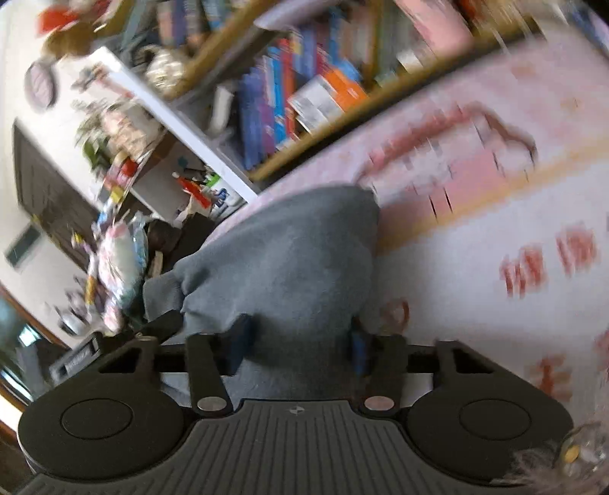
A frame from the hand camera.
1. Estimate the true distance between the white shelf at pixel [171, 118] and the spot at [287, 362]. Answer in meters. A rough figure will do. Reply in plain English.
Straight-line distance, the white shelf at pixel [171, 118] to the spot at [287, 362]: 0.62 m.
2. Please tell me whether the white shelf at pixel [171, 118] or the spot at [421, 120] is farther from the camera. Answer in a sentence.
Given the white shelf at pixel [171, 118] and the spot at [421, 120], the farther one from the lens is the white shelf at pixel [171, 118].
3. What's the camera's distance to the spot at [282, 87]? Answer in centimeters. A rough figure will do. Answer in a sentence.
From where the picture was taken, the spot at [282, 87] is about 53 cm away.
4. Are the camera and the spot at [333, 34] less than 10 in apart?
No
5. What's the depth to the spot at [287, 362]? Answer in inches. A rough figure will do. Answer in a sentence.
The estimated depth of the spot at [287, 362] from the camera is 5 in.
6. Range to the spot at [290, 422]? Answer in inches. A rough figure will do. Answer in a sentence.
In camera coordinates, the spot at [290, 422] has a depth of 2 in.
